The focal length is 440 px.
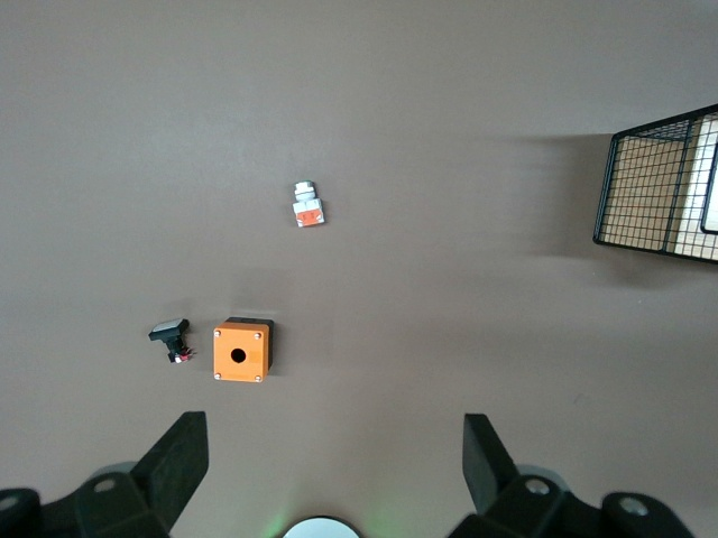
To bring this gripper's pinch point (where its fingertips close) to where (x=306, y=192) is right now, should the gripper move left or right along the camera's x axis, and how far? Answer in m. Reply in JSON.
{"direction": "left", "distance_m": 0.069}

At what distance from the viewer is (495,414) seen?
0.69m

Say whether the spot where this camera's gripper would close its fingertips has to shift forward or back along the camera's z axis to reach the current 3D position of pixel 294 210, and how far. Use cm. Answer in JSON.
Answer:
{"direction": "forward", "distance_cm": 48.1}

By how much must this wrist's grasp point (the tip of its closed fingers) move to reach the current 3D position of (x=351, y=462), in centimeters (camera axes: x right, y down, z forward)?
(-0.7, 24.7, 54.5)

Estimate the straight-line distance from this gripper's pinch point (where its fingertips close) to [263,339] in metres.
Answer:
0.47

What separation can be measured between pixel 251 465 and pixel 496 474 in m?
0.69

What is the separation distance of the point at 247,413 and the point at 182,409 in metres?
0.11

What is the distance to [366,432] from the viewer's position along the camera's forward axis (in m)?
0.70

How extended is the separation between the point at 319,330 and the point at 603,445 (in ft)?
1.62

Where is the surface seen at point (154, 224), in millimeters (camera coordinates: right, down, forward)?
(-314, -74, 654)

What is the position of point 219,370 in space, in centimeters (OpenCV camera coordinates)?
(-20.6, 13.9, 62.4)

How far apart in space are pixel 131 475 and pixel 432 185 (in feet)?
1.89

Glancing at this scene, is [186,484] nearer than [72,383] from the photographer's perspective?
Yes

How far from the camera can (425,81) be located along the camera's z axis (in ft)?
2.01

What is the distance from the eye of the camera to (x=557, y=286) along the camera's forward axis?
2.148 ft

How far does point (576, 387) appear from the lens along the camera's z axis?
680 millimetres

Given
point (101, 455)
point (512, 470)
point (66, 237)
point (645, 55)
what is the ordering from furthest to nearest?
point (101, 455)
point (66, 237)
point (645, 55)
point (512, 470)

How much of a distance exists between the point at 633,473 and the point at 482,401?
0.28 m

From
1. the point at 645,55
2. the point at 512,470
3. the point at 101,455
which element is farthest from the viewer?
the point at 101,455

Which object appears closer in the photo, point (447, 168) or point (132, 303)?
point (447, 168)

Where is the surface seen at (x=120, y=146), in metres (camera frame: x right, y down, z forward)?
(-0.357, -0.188, 0.636)

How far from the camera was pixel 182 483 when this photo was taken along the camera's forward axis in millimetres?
131

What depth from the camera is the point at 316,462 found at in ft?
2.33

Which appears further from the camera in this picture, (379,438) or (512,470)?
(379,438)

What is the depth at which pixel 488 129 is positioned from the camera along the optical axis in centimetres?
62.1

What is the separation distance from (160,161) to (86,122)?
12.1 centimetres

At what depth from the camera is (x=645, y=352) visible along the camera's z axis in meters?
0.67
